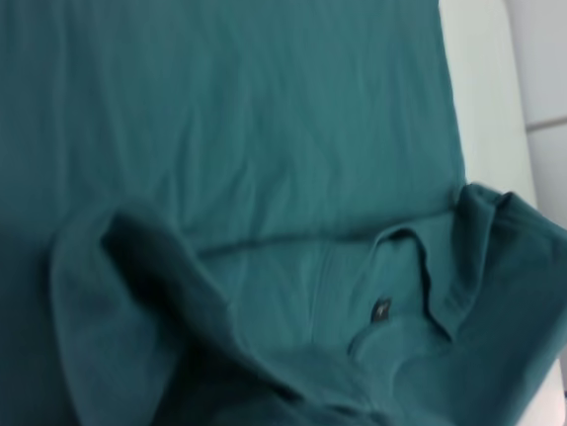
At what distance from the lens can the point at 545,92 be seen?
83.3 cm

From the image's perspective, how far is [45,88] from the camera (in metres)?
0.223

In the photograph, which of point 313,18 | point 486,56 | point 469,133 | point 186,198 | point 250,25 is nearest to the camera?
point 186,198

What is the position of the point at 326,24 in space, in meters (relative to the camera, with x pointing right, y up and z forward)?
(0.028, 0.123, 0.396)

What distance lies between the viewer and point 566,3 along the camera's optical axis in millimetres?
810

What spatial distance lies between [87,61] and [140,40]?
3.3cm

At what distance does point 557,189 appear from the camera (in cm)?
83.2

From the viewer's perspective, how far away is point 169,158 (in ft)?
0.879

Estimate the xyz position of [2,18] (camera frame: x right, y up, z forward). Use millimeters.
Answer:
(-99, 68, 214)

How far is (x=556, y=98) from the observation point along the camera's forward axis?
82.5 centimetres

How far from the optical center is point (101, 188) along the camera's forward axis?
0.236 metres

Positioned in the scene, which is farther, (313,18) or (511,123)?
(511,123)

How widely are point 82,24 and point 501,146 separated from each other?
1.986ft

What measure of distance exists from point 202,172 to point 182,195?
18 millimetres

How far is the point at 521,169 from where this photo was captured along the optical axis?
801mm

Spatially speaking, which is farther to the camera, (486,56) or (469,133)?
(486,56)

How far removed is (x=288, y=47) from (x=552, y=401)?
611 mm

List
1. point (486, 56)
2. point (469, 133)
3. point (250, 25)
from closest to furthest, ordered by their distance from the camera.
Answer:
point (250, 25), point (469, 133), point (486, 56)

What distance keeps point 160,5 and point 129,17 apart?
22mm

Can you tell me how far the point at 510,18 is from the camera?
858mm

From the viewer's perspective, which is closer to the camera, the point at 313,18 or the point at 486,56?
the point at 313,18

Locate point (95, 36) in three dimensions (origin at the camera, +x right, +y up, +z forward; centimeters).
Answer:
(-7.6, 7.1, 24.5)
